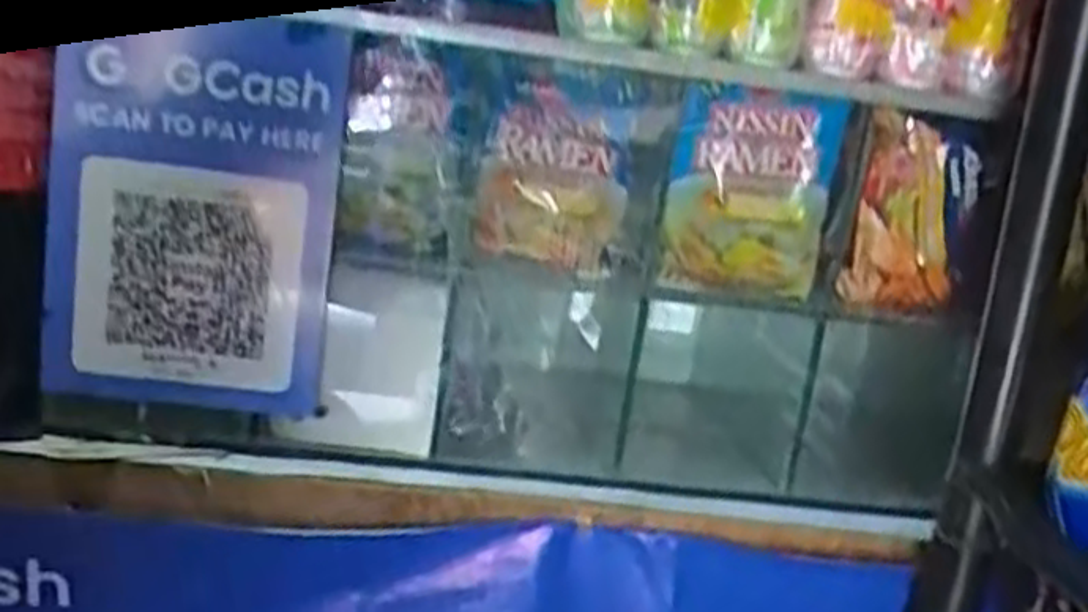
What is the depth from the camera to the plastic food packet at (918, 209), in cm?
60.9
